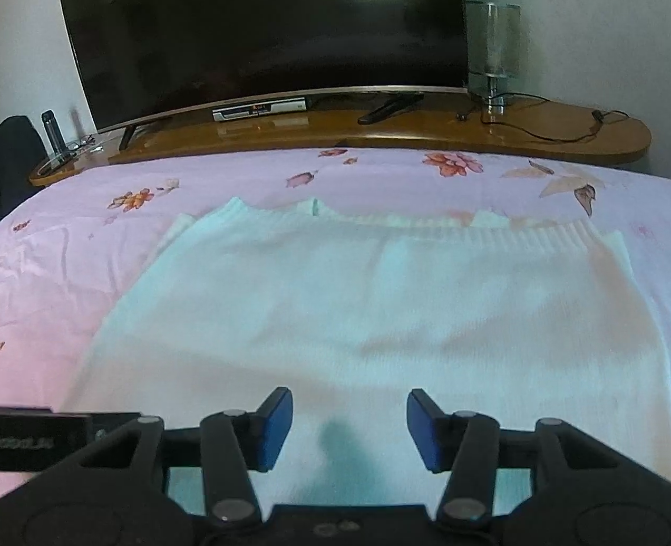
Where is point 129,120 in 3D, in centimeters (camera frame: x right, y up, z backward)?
(-66.9, 50.7, -108.2)

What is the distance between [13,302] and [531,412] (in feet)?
1.601

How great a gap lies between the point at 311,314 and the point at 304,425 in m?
0.082

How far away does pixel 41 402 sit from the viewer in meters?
0.218

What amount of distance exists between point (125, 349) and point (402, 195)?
277mm

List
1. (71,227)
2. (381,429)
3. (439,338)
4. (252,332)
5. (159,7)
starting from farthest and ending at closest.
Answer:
(159,7), (71,227), (252,332), (439,338), (381,429)

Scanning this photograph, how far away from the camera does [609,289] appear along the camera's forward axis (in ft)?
0.757

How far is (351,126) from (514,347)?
70.4 cm

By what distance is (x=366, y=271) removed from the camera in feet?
0.919

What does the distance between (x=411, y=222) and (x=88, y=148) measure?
4.640 ft

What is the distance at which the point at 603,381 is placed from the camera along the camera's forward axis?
17.9cm

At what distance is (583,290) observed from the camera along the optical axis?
23.6 cm

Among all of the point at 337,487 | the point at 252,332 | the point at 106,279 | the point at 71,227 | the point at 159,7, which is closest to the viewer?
the point at 337,487

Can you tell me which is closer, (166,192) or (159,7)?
(166,192)

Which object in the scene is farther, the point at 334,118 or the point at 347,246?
the point at 334,118

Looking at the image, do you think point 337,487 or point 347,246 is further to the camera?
point 347,246

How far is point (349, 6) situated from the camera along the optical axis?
72.7 centimetres

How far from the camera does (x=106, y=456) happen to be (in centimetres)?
6.9

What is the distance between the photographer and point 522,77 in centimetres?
90.3

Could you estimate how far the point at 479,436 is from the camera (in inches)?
3.14

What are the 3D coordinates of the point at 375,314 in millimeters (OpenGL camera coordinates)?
(25, -26, -246)

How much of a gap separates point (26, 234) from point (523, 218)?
2.119 ft

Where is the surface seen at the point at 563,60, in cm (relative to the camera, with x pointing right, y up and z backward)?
(61.0, 59.7, -82.7)
